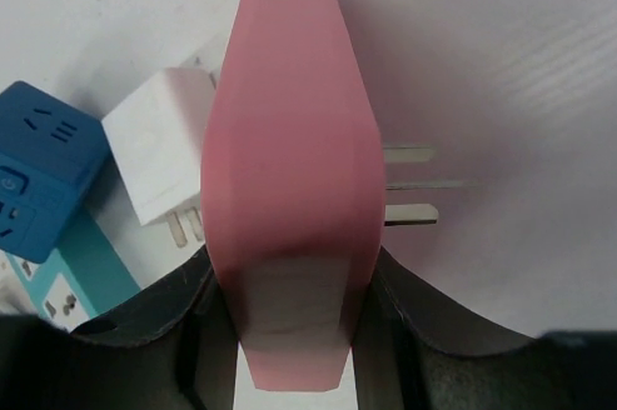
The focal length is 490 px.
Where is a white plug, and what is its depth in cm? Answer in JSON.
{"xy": [155, 128], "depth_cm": 21.3}
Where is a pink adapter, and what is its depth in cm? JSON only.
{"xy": [292, 155], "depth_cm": 7.9}
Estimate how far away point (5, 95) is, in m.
0.24
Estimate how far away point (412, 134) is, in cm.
18.3
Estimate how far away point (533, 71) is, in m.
0.16
